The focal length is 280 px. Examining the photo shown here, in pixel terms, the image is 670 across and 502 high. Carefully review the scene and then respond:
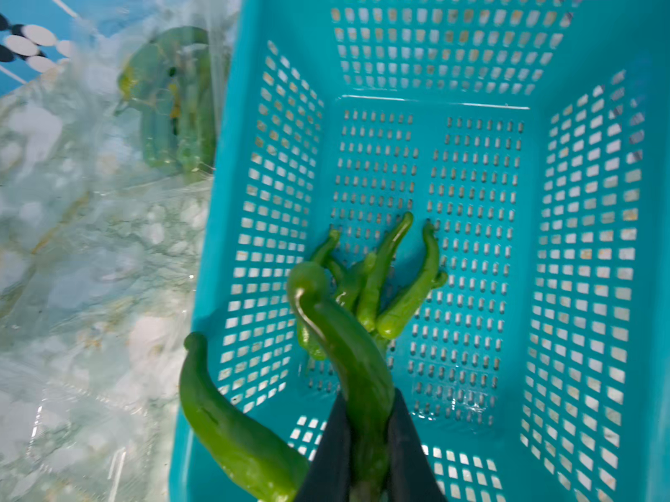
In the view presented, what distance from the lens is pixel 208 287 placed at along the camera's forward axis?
179 mm

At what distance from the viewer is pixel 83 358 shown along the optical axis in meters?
0.31

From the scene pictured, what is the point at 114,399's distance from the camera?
0.30m

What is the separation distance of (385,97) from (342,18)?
0.247 ft

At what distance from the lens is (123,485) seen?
29.5 cm

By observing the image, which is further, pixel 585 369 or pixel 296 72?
pixel 296 72

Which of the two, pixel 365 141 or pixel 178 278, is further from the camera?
pixel 178 278

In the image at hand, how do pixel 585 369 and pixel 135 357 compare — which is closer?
pixel 585 369

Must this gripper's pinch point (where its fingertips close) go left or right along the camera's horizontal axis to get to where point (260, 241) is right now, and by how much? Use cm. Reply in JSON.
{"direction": "left", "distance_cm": 6.2}

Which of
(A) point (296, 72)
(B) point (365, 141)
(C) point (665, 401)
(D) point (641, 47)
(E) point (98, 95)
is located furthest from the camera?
(E) point (98, 95)

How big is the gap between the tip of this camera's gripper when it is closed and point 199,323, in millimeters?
122

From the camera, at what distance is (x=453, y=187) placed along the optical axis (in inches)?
9.67

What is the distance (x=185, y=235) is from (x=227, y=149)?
0.15 m

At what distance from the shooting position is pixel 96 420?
12.02 inches

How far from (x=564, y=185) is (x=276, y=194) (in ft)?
0.72

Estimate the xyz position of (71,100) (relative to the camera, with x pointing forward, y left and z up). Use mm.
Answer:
(337, 292, 157)

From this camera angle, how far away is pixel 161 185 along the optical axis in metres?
0.31

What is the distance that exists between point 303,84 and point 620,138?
0.730ft

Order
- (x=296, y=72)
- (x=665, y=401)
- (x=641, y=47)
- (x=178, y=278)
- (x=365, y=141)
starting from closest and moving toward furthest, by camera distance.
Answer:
(x=665, y=401)
(x=641, y=47)
(x=296, y=72)
(x=365, y=141)
(x=178, y=278)

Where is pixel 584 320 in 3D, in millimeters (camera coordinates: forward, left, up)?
(172, -164, -43)

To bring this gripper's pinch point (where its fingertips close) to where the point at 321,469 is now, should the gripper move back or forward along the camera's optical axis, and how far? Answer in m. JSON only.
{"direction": "back", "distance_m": 0.031}

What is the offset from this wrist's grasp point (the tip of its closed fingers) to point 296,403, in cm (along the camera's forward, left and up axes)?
(15.6, 4.1, -7.6)

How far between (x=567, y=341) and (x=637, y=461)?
6.6 cm

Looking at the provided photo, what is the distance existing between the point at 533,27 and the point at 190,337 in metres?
0.29

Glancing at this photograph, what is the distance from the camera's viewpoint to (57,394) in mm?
316

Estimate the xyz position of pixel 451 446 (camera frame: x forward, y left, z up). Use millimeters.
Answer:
(219, -94, -145)

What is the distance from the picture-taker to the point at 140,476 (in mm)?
292
